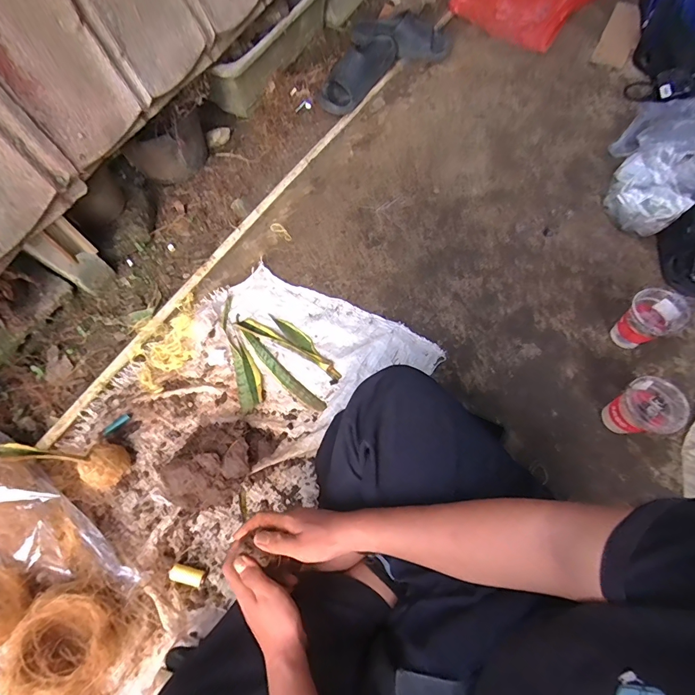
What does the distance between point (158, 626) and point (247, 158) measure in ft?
3.383

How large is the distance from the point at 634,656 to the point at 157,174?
118.8 cm

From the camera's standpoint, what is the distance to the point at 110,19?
60.7 centimetres

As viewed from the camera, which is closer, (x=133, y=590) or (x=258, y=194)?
(x=133, y=590)

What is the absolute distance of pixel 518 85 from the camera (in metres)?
1.116

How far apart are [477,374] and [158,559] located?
66.9 centimetres

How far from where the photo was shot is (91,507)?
0.702 metres

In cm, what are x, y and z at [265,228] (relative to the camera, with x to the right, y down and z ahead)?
(-20.0, -29.1, 95.1)

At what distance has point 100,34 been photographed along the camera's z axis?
1.963 ft

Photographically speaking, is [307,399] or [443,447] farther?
[307,399]

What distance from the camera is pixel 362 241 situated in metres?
0.930

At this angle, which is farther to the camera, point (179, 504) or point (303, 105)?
point (303, 105)

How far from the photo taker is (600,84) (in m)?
1.092

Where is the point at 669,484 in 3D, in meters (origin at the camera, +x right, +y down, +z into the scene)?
(0.579, 0.247, 0.700)

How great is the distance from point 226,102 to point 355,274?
62.2 centimetres

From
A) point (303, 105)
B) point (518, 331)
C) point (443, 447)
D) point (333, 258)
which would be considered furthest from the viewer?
point (303, 105)

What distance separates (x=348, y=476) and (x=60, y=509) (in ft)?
1.698

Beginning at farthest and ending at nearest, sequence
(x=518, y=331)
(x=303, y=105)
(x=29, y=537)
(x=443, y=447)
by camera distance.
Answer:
(x=303, y=105) → (x=518, y=331) → (x=29, y=537) → (x=443, y=447)

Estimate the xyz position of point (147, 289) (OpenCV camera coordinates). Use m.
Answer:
(-0.463, -0.134, 0.900)

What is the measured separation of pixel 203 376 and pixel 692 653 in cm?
77.8

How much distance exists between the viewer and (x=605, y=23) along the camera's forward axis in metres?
1.086

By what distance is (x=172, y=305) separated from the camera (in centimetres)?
86.6

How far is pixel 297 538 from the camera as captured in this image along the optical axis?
1.570 feet
